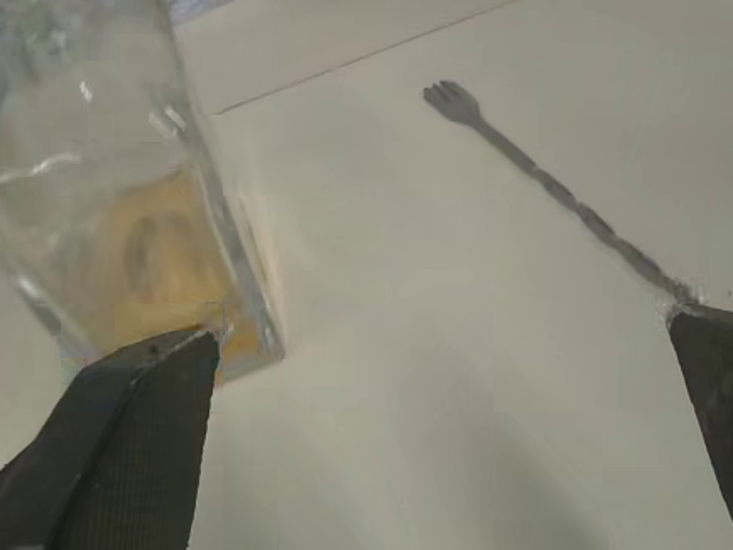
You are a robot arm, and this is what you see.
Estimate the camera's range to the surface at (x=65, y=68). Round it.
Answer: 0.15 m
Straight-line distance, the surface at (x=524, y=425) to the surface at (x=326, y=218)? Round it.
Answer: 0.10 m
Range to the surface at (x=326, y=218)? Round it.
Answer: 0.23 m
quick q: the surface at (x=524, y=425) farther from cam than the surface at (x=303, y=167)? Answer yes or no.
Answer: no
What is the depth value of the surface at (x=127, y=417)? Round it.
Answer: 0.07 m
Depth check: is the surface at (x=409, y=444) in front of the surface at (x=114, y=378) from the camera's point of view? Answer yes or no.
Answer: no
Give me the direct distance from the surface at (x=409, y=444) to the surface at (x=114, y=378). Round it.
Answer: 0.10 m
